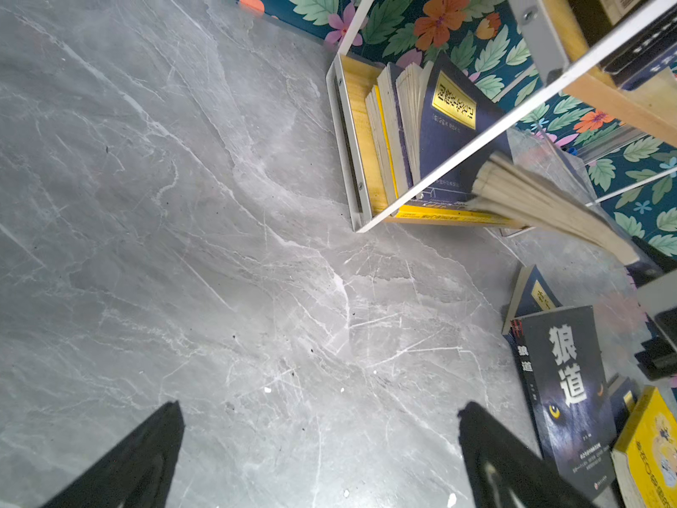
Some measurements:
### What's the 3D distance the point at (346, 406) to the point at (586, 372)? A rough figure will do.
The vector from the point at (346, 406) to the point at (586, 372) has a length of 15 in.

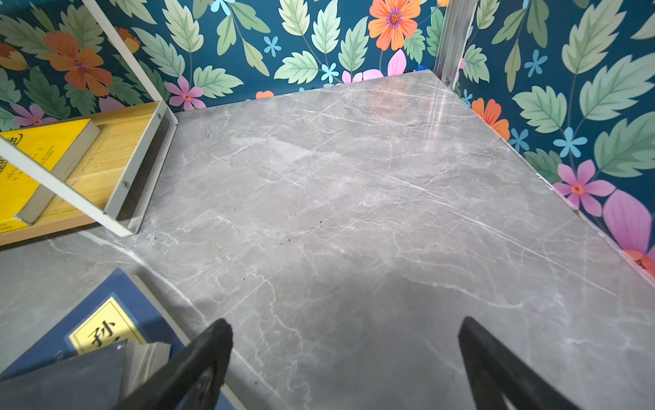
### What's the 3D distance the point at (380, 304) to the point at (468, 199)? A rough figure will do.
The vector from the point at (380, 304) to the point at (468, 199) has a length of 5 in.

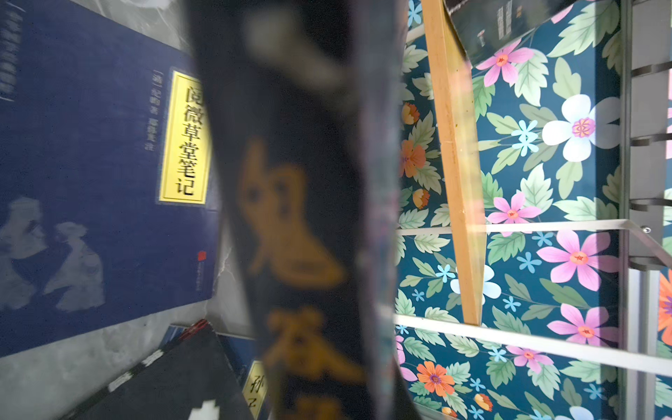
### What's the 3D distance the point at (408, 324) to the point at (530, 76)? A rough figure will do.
The vector from the point at (408, 324) to the point at (530, 76) has a length of 15 in.

